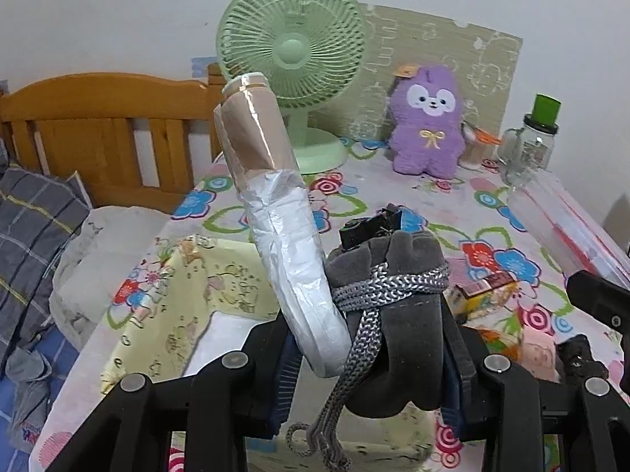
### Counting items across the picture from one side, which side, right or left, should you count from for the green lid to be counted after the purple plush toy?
left

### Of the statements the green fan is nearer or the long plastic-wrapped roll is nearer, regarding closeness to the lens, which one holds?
the long plastic-wrapped roll is nearer

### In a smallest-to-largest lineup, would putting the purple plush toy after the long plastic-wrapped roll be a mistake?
no

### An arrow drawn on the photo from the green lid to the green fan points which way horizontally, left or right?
left

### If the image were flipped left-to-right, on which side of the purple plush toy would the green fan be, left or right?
right

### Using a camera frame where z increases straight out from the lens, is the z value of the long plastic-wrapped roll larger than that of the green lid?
no

